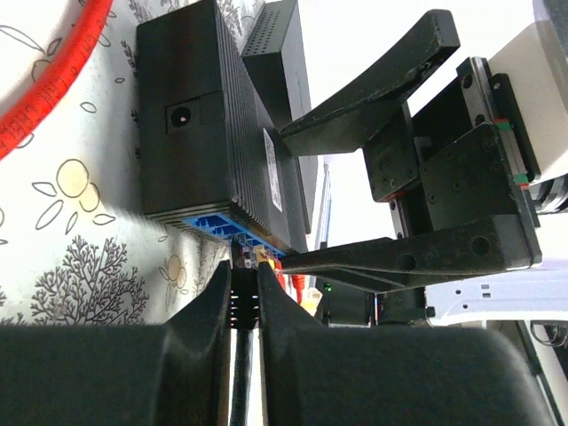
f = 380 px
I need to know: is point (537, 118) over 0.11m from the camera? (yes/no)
Yes
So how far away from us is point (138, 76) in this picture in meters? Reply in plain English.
The camera is separated from point (138, 76) by 0.120m.
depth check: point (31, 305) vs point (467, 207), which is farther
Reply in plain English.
Between point (31, 305) and point (467, 207), the more distant from the lens is point (467, 207).
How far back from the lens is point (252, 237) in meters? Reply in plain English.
Relative to the camera, point (252, 237) sits at a depth of 0.146m.
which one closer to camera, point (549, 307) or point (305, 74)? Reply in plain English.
Looking at point (549, 307) and point (305, 74), what sits nearer the lens is point (305, 74).
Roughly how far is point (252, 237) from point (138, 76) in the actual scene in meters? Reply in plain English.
The segment joining point (252, 237) and point (138, 76) has a length of 0.069m.
